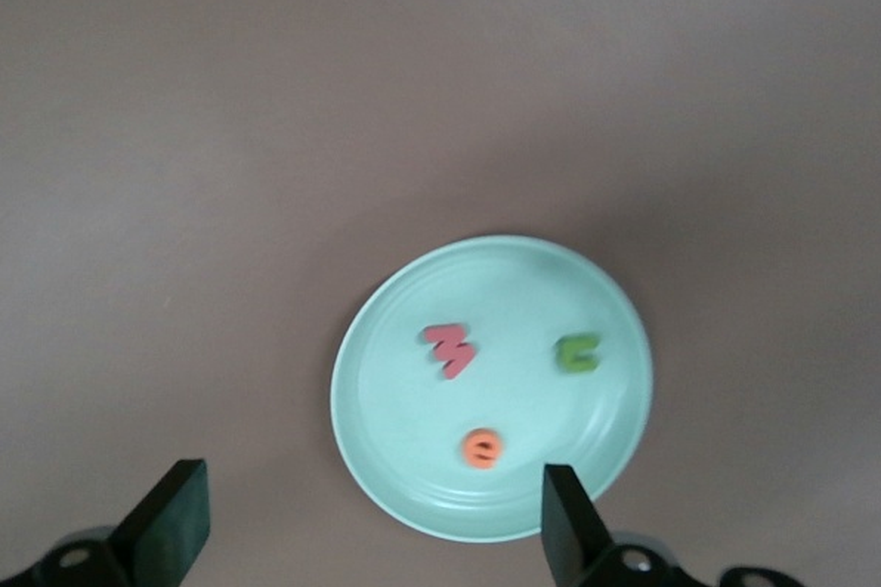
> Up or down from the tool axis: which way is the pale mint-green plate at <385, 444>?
down
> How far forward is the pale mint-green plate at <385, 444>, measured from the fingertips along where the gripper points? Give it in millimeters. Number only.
195
